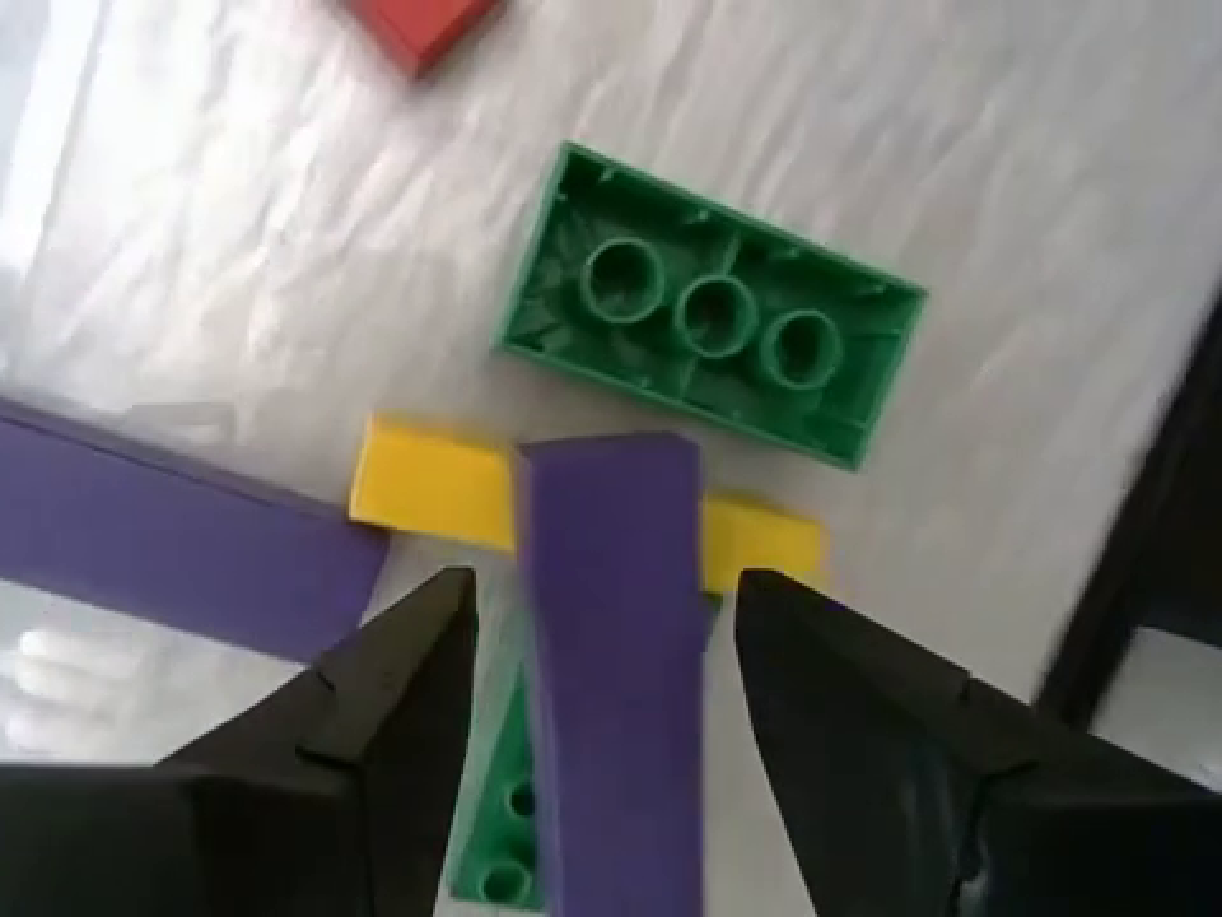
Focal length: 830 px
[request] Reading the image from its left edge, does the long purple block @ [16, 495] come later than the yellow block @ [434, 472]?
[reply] No
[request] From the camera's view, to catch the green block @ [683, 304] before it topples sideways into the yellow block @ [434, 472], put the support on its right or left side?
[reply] Left
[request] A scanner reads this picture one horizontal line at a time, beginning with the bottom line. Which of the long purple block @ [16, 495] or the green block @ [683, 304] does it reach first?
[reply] The long purple block
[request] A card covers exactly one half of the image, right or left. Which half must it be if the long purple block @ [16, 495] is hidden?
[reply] Left
